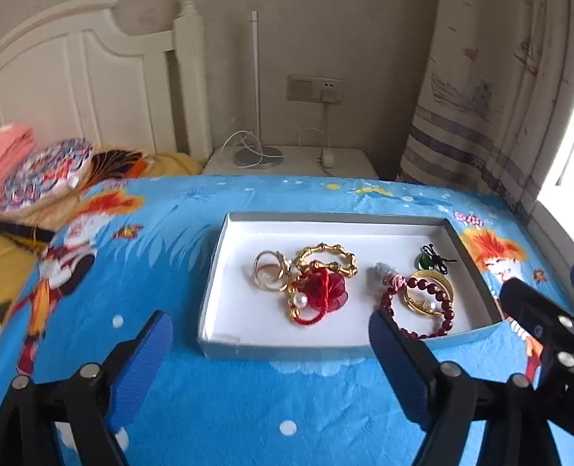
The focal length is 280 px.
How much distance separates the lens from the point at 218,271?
0.279m

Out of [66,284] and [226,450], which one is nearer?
[226,450]

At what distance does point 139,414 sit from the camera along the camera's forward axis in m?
0.170

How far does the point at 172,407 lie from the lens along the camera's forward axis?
18.0 cm

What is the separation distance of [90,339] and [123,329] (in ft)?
0.135

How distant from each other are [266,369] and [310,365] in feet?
0.125

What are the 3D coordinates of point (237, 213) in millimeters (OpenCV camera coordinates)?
(-60, -23, 330)

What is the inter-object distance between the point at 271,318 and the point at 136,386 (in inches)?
7.67

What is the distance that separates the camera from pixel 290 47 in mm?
732

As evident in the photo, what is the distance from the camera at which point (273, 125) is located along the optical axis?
0.896 m

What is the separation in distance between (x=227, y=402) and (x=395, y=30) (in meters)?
1.009

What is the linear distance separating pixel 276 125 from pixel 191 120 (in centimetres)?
28.7

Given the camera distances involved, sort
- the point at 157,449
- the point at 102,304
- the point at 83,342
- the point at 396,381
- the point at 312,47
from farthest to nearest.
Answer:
1. the point at 312,47
2. the point at 102,304
3. the point at 83,342
4. the point at 157,449
5. the point at 396,381

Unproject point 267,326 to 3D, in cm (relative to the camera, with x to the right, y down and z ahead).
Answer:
(-1.8, 8.7, 24.6)

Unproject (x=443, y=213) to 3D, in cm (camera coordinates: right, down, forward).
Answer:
(25.5, -3.3, 40.0)

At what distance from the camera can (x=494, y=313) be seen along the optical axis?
0.227m

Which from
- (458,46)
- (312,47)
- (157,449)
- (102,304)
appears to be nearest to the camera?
(157,449)

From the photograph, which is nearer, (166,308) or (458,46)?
(166,308)

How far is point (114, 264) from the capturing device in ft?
0.966

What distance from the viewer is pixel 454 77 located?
49.9 centimetres

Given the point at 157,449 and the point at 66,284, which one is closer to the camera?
the point at 157,449

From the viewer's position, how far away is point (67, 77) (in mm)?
664

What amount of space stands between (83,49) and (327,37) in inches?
32.86
